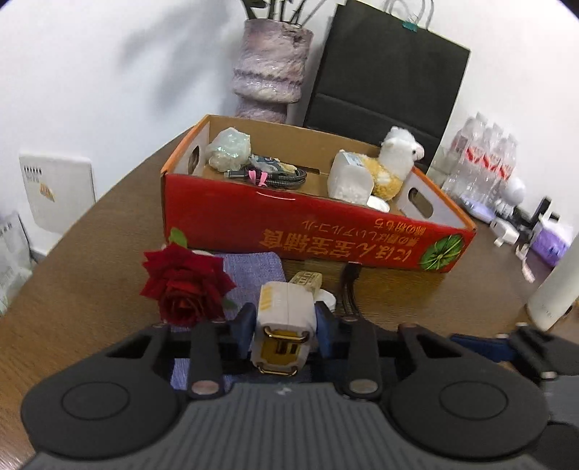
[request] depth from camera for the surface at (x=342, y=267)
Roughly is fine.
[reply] 10 in.
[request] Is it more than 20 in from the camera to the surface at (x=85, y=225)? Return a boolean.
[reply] False
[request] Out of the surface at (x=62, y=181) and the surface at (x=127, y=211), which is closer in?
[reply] The surface at (x=127, y=211).
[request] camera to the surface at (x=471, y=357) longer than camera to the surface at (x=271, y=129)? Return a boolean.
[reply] False
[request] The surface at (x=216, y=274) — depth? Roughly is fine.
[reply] 6 in.
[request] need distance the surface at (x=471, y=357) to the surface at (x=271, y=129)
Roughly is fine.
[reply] 15 in.
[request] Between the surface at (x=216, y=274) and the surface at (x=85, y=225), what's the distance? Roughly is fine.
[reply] 7 in.
